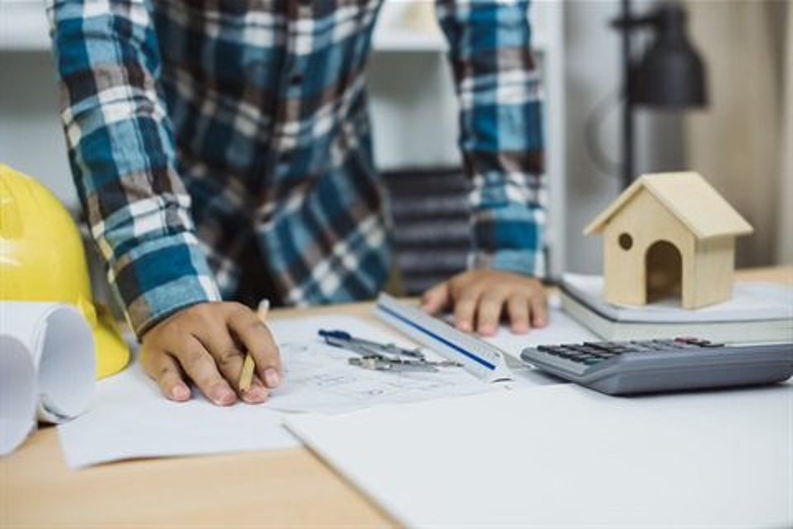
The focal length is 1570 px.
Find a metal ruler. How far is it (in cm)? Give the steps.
Location: (443, 339)
Edges: (377, 301), (512, 377)
Size in pixels = sqrt((512 - 377)^2 + (377 - 301)^2) = 155 px
True size ≈ 13.0 cm
Depth = focal length * true size / size in pixels = 1570 * 13.0 / 155 = 131.7 cm
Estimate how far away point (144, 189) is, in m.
1.370
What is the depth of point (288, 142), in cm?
177.4
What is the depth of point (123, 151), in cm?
137.1
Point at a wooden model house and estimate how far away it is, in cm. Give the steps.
Location: (669, 242)
Edges: (603, 250), (750, 230)
Size in pixels = sqrt((750 - 603)^2 + (250 - 230)^2) = 148 px
True size ≈ 12.9 cm
Depth = focal length * true size / size in pixels = 1570 * 12.9 / 148 = 136.8 cm
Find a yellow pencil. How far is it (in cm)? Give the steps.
Location: (248, 356)
Edges: (242, 390), (265, 300)
Size in pixels = sqrt((265 - 242)^2 + (390 - 300)^2) = 93 px
True size ≈ 7.0 cm
Depth = focal length * true size / size in pixels = 1570 * 7.0 / 93 = 118.2 cm
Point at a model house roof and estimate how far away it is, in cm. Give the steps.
Location: (683, 205)
Edges: (618, 197), (750, 225)
Size in pixels = sqrt((750 - 618)^2 + (225 - 197)^2) = 135 px
True size ≈ 11.6 cm
Depth = focal length * true size / size in pixels = 1570 * 11.6 / 135 = 134.9 cm
